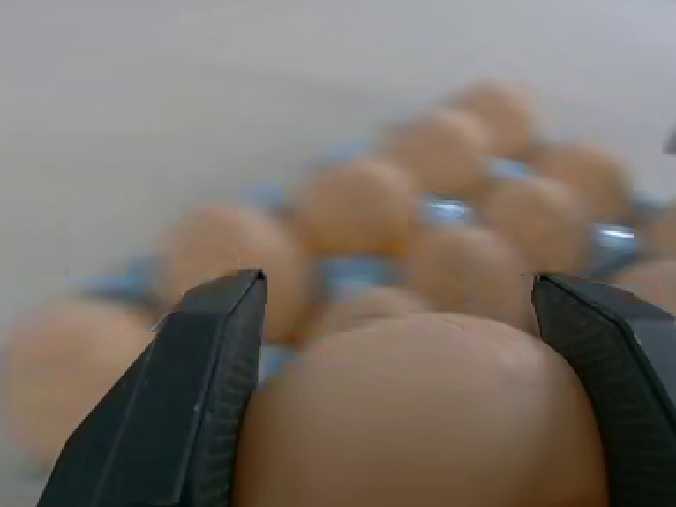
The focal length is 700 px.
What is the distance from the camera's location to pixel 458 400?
7.4cm

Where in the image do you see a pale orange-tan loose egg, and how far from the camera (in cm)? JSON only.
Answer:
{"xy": [413, 495], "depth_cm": 6.9}

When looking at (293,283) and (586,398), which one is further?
(293,283)

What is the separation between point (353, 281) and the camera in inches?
8.94

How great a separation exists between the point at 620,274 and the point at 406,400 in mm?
198

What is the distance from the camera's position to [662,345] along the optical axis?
72mm

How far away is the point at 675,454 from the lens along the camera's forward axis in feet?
0.203

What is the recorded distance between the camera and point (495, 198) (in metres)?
0.259

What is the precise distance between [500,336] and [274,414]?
2.8 centimetres

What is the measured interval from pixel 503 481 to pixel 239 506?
0.027 m

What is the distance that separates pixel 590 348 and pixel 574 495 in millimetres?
18

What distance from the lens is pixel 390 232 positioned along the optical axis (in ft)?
0.774

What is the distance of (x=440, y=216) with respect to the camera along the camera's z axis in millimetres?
248

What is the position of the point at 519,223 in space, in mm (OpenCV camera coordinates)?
(65, -11, 248)

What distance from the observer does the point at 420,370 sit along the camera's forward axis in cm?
7.6

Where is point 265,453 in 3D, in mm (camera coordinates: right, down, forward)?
(-8, 21, 75)

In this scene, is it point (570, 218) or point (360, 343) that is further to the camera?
point (570, 218)
